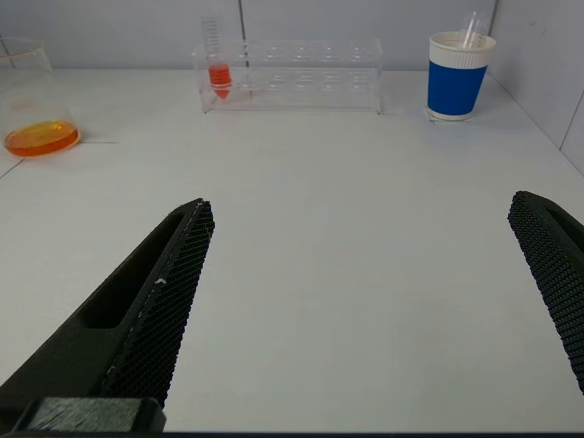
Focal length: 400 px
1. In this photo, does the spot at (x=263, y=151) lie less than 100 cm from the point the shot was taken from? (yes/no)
Yes.
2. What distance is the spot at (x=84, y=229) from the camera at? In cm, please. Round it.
36 cm.
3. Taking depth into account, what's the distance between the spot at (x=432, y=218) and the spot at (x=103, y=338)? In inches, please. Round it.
12 in.
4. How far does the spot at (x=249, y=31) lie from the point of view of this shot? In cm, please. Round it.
65 cm.
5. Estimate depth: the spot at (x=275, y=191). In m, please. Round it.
0.38 m.
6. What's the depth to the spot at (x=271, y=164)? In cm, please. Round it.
43 cm.
